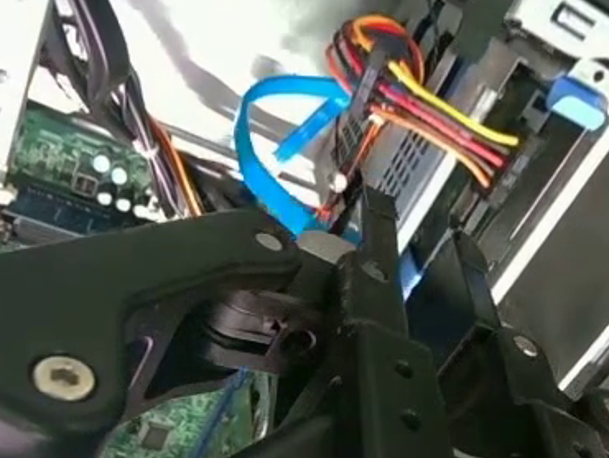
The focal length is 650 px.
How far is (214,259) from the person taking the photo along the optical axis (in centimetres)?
10.4

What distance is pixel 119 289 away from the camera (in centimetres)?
8.9

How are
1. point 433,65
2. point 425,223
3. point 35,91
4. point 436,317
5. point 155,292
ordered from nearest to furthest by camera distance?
point 155,292 < point 436,317 < point 425,223 < point 433,65 < point 35,91

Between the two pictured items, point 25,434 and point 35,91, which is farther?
point 35,91

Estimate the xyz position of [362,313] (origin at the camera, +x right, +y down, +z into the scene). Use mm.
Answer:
(10, 14, 107)

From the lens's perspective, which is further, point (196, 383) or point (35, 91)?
point (35, 91)

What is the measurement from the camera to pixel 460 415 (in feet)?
0.379

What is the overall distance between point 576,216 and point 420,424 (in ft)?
0.755

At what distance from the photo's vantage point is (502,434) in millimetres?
102

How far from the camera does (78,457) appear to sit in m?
0.068

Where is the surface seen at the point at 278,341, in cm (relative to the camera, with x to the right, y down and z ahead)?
(-0.5, 2.1, 12.1)

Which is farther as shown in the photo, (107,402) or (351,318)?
(351,318)

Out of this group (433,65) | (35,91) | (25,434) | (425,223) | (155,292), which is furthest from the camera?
(35,91)

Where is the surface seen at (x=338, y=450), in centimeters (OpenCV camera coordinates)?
(0.4, 2.8, 8.1)

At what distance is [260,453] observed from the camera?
7.8 cm

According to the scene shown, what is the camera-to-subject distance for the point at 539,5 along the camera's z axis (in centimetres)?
16.1

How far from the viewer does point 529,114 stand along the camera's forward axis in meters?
0.193

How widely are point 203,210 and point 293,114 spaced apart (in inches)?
3.30

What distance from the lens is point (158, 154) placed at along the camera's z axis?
0.275m

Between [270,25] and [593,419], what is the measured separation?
0.262m

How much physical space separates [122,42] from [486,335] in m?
0.146

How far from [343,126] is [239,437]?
0.180 metres

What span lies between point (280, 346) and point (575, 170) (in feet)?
0.417
